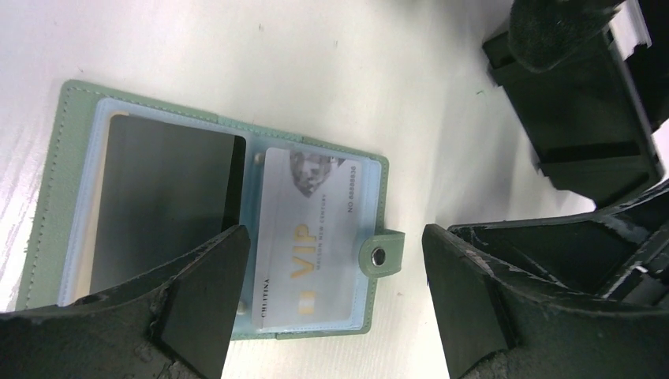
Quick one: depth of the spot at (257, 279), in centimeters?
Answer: around 16.0 cm
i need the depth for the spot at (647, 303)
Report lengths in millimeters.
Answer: around 146 mm
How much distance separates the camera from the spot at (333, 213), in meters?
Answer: around 0.180 m
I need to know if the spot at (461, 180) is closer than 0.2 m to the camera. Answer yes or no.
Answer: no
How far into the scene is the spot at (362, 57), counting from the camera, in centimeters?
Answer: around 20.3 cm
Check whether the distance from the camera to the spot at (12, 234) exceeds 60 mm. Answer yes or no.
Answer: yes
